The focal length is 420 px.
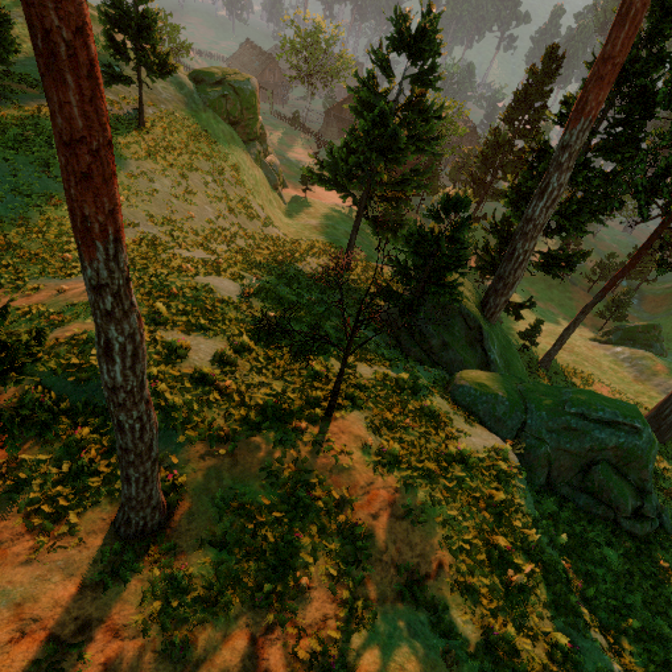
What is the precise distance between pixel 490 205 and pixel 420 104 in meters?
54.1

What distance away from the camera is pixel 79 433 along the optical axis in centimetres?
982

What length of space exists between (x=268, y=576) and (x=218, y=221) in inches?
1023

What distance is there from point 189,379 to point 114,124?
83.9 ft

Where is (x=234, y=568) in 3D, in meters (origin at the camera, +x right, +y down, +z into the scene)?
(-1.93, 4.45, 7.90)

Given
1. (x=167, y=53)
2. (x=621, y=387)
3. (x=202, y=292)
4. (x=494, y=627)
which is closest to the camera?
(x=494, y=627)

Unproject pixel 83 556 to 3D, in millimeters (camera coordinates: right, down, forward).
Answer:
(-4547, 4005, 7623)

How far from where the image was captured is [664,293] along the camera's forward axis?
58537mm

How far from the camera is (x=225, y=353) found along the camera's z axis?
13.3 metres

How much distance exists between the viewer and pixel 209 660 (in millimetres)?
6746

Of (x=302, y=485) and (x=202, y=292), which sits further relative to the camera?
(x=202, y=292)

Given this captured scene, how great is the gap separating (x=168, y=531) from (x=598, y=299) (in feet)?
108

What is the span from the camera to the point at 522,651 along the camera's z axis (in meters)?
8.03

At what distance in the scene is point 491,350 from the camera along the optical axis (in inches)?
914

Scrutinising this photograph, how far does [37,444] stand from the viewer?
973 centimetres

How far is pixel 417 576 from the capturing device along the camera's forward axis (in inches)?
346

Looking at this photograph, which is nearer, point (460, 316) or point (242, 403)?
point (242, 403)

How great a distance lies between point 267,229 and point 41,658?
32.1 m

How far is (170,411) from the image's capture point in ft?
33.0

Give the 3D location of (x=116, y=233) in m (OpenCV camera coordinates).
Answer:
(-2.24, -1.04, 4.53)

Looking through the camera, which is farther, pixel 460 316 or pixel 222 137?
pixel 222 137

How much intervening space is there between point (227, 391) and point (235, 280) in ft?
29.5

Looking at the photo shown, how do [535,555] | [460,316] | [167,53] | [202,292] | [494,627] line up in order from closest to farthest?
[494,627], [535,555], [202,292], [460,316], [167,53]
